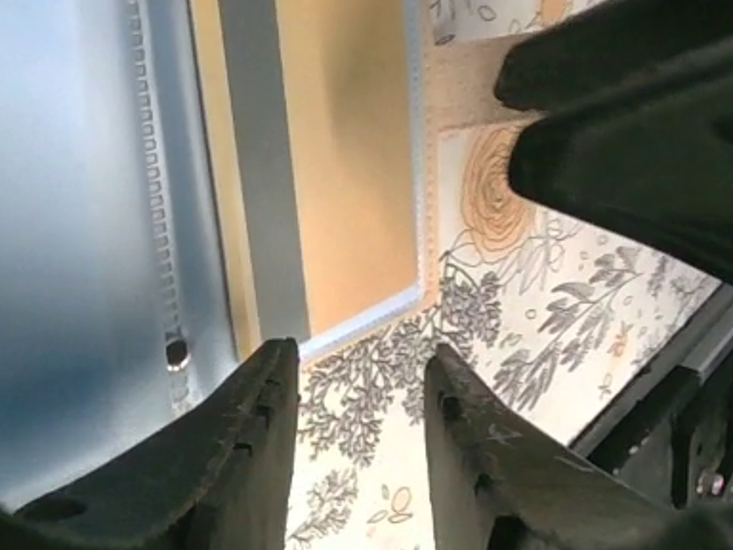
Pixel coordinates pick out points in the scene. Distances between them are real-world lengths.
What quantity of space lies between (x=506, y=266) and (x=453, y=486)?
149 mm

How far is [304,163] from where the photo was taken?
161mm

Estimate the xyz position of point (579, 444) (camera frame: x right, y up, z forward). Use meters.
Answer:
(0.078, -0.062, 0.302)

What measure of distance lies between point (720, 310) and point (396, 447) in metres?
0.234

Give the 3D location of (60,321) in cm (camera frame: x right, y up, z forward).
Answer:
(-4.9, -0.7, 13.1)

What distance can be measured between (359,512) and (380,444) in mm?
18

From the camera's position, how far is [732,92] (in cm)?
12.6

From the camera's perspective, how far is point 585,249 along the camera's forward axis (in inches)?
10.80

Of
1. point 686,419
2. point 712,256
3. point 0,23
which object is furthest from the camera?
point 686,419

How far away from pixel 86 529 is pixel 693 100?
0.350 feet

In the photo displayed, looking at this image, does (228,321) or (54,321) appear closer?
(54,321)

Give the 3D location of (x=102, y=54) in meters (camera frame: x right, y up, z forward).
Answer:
(-0.042, 0.035, 0.130)

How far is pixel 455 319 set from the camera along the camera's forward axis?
0.226 meters

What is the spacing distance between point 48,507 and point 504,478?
0.044m

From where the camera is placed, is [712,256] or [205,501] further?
[712,256]

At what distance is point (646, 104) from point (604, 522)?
0.080 meters

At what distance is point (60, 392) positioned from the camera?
133 mm

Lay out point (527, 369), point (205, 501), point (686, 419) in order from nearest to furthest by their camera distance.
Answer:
point (205, 501)
point (527, 369)
point (686, 419)

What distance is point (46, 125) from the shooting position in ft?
0.410

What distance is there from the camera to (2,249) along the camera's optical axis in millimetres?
123

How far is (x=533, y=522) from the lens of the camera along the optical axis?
0.069 meters

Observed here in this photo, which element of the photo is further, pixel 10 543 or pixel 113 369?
pixel 113 369

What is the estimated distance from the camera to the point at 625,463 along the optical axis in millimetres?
323
